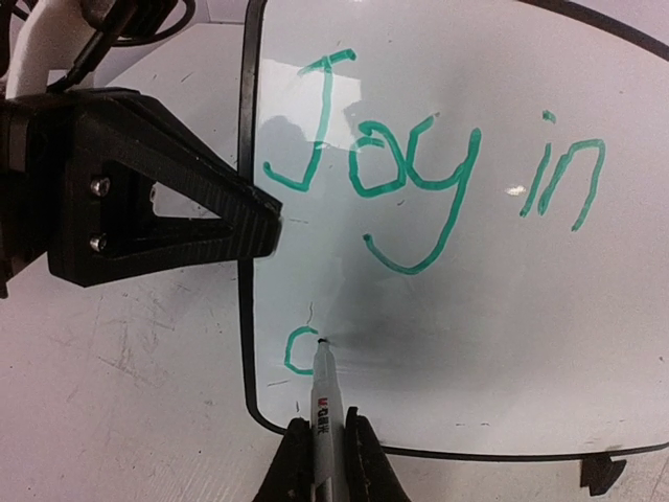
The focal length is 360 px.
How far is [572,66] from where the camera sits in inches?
3.41

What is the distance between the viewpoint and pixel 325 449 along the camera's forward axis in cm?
7.8

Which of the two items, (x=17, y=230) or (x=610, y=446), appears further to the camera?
(x=610, y=446)

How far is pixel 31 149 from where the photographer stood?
0.077 meters

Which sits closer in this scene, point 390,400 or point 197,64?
point 390,400

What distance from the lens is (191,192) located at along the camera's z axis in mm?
108

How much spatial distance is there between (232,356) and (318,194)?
0.151m

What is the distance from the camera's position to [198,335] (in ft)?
0.774

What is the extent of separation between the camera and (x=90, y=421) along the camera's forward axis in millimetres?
197

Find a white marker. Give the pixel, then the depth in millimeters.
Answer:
(319,392), 102 millimeters

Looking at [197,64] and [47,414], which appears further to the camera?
[197,64]

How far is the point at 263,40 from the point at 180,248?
75 millimetres

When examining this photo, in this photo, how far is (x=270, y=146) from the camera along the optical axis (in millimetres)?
117

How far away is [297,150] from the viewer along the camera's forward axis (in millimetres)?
116

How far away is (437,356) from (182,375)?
166 mm

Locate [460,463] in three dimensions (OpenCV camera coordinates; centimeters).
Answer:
(8.2, 12.9, 18.4)

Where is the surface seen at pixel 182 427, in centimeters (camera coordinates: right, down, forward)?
(-9.2, 11.1, 20.0)

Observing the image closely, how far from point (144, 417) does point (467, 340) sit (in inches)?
8.02
